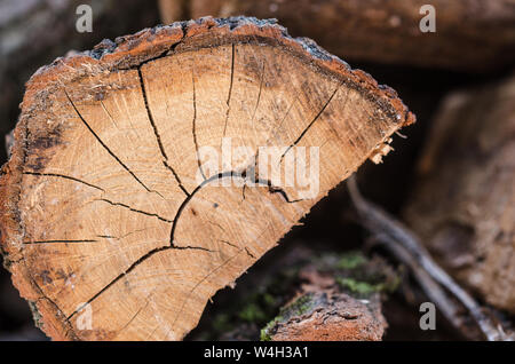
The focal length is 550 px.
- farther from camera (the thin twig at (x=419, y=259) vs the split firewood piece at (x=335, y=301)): The thin twig.
